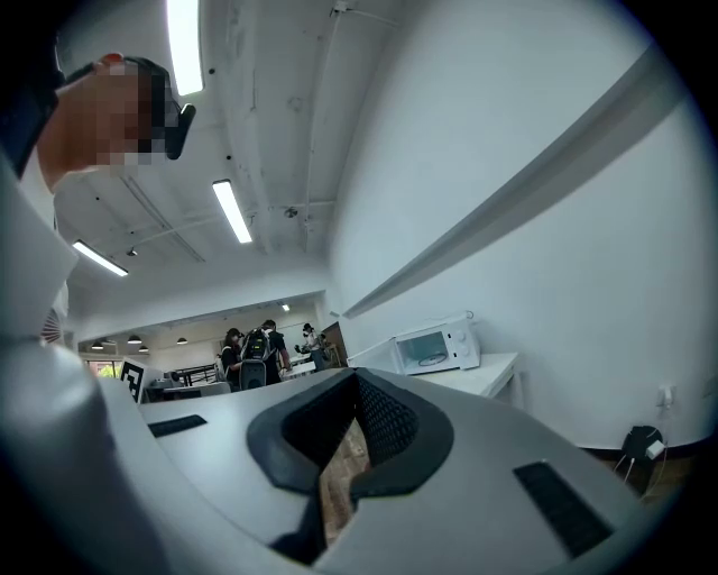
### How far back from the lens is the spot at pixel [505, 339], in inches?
30.0 in

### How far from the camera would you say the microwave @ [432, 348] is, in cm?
108.8 cm

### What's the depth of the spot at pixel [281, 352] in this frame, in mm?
2234 mm

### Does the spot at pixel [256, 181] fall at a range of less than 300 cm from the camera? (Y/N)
Y

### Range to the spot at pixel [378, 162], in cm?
126.7 cm

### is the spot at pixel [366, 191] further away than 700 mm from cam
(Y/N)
Y

